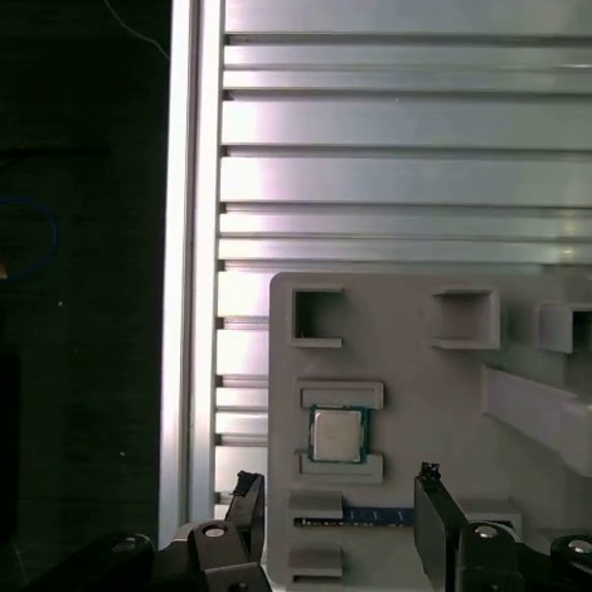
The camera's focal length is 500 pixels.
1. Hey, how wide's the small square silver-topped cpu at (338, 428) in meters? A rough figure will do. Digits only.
0.03
